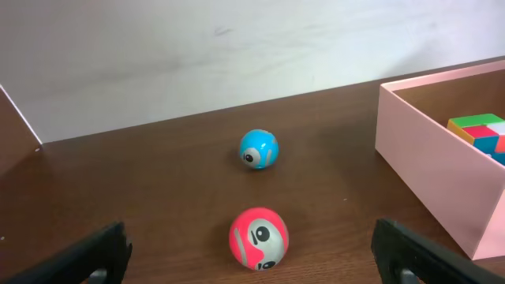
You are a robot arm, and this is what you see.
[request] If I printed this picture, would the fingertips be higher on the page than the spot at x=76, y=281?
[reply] Yes
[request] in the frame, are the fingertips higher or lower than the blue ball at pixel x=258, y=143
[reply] Lower
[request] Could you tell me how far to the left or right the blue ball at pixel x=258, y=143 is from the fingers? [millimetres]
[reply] Right by 7 millimetres
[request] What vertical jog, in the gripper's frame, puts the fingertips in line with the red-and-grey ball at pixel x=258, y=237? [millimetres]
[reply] Down by 103 millimetres
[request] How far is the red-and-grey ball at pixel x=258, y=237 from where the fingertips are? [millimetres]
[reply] 141 millimetres
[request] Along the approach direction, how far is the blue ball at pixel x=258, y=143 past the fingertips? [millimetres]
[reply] 261 millimetres
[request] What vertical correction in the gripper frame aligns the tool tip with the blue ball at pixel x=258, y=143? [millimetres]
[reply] Down by 91 millimetres
